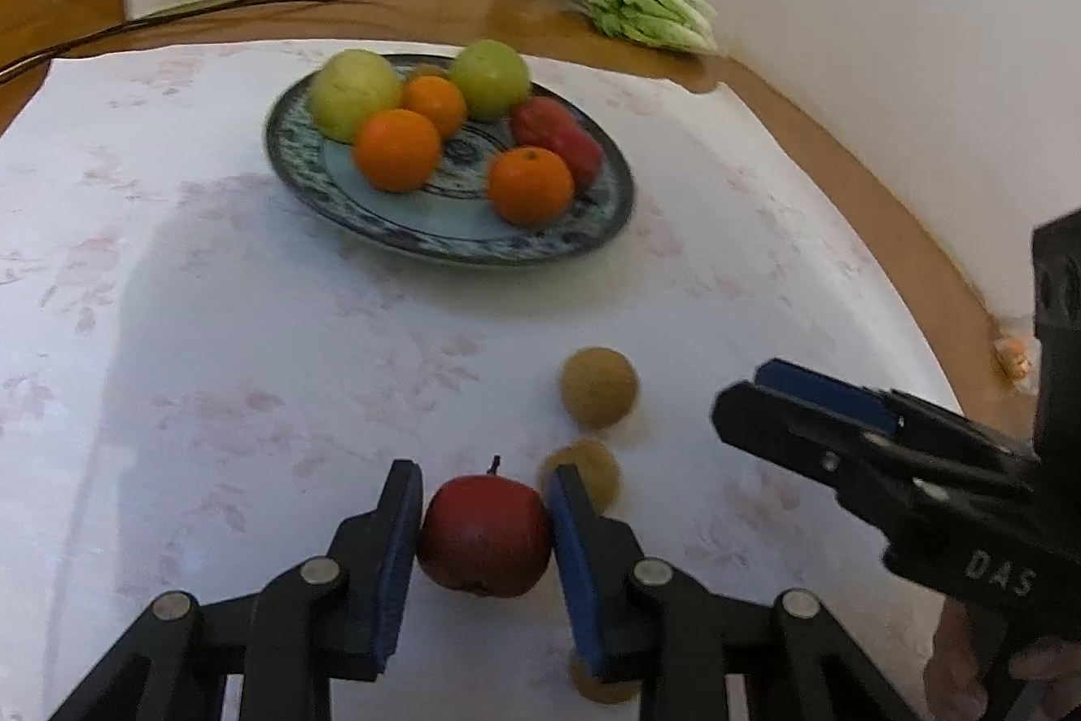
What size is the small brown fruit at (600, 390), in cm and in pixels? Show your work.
Actual size ≈ 2.5 cm
Opposite edges: (577, 352), (619, 419)
Apparent size = √((619 - 577)² + (419 - 352)²) = 79 px
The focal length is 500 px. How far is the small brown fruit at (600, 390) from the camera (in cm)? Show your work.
Depth = focal length × actual size / apparent size = 500 × 2.5 / 79 = 15.8 cm
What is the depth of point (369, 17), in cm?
35.0
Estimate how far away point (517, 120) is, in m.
0.23
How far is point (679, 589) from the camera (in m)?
0.07
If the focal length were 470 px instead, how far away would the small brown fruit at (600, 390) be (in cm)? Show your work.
Depth = focal length × actual size / apparent size = 470 × 2.5 / 79 = 14.9 cm
